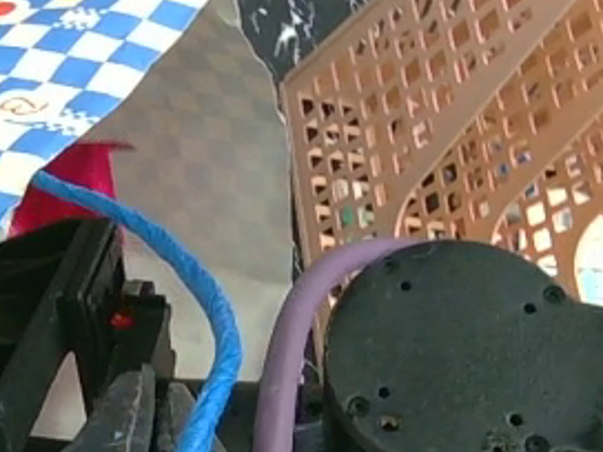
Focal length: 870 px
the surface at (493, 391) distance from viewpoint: 181 millimetres
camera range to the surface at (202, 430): 110 millimetres
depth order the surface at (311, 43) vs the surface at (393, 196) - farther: the surface at (311, 43)
